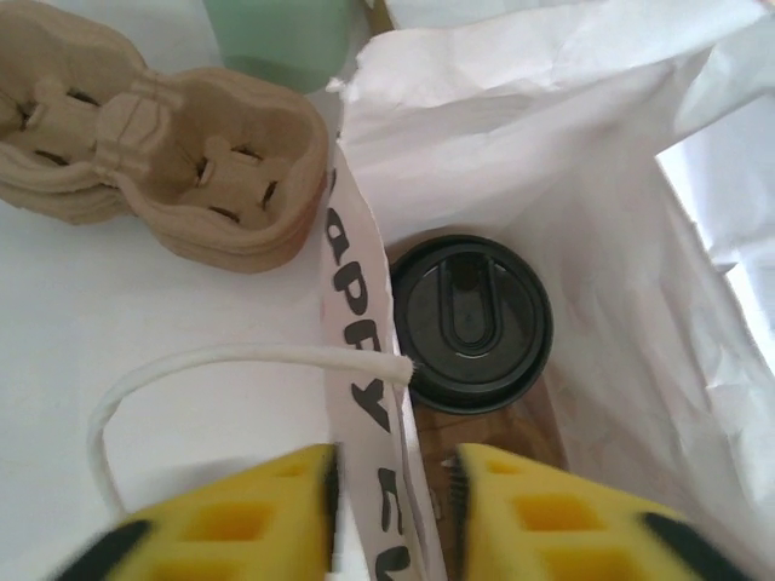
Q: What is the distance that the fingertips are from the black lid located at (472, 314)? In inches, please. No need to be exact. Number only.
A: 5
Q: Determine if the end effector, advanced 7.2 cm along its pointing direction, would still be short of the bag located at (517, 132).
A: yes
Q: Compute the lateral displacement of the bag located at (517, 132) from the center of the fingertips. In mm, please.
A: 41 right
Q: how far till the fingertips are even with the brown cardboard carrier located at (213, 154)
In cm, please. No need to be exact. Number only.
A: 25
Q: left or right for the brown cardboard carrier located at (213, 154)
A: left
